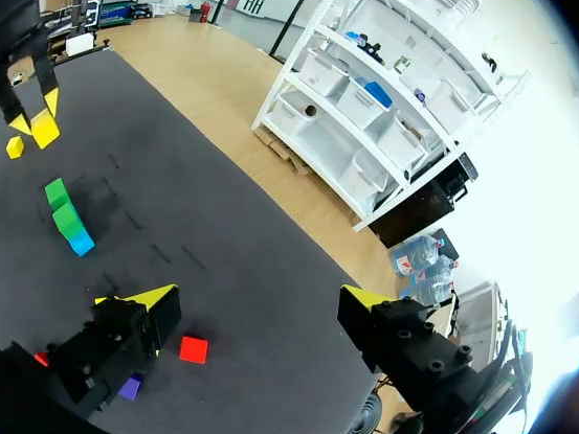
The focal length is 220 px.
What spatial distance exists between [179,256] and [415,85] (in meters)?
1.645

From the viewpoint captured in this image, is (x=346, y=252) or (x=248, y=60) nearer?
(x=346, y=252)

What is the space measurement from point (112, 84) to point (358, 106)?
3.885ft

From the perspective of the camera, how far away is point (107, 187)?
25.8cm

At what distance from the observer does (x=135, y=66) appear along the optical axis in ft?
4.438

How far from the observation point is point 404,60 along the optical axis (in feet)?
2.916

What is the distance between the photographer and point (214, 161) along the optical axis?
15.20 inches

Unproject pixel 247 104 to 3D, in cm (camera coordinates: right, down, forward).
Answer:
(-34.8, -98.8, 172.9)

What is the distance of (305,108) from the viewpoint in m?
1.234

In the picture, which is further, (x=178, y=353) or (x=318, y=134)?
(x=318, y=134)

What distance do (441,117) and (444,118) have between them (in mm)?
19

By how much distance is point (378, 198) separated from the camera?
64.55 inches

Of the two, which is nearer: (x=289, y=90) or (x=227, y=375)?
(x=227, y=375)

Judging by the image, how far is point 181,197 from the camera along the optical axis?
0.322m

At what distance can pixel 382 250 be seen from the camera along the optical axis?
1631 millimetres

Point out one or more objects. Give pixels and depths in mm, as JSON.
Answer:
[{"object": "red cube", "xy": [194, 349], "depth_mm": 206}]

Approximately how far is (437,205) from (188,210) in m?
1.507

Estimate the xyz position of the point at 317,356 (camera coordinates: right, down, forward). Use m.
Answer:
(0.051, 0.225, 0.306)
